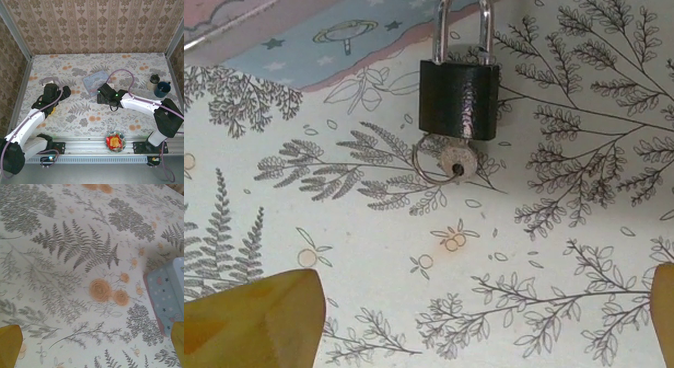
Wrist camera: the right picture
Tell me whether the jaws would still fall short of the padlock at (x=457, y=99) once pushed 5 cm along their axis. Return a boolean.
True
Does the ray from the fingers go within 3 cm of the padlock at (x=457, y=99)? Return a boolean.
True
